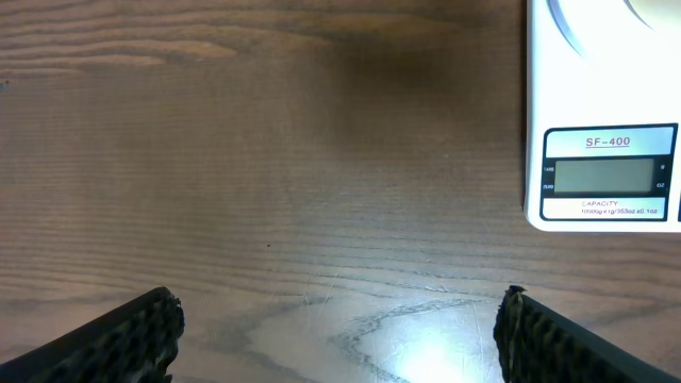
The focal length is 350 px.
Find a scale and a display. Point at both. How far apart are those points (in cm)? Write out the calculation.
Scale: at (603, 44), depth ≈ 18.4 cm
Display: at (592, 176), depth ≈ 19.8 cm
Difference in the image plane ≈ 7.1 cm
Depth difference = 19.8 - 18.4 = 1.4 cm
Total distance = √(difference in the image plane² + depth difference²) = √(7.1² + 1.4²) = 7.2 cm
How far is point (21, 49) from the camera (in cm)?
28.8
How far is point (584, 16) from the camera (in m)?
0.182
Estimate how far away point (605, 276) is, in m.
0.217
